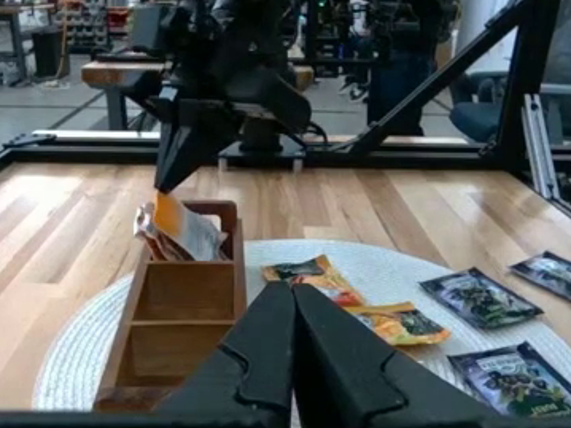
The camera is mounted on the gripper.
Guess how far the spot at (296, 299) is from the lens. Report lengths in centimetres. around 9.4 cm
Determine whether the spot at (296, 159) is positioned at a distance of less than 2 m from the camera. yes
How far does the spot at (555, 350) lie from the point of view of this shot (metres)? around 0.373 m
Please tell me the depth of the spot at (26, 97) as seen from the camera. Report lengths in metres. around 3.943 m
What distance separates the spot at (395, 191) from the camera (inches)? around 26.1 in
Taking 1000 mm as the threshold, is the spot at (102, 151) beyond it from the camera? no
